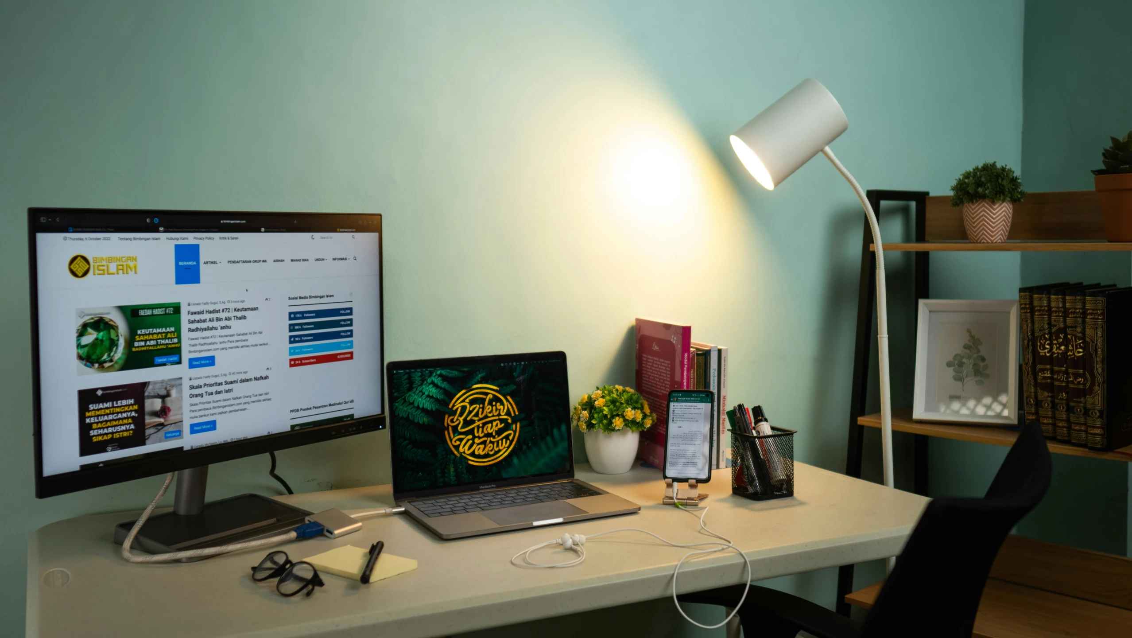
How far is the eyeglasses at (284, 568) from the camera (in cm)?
106.9
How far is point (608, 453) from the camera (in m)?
1.630
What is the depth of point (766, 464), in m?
1.465
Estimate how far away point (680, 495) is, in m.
1.441
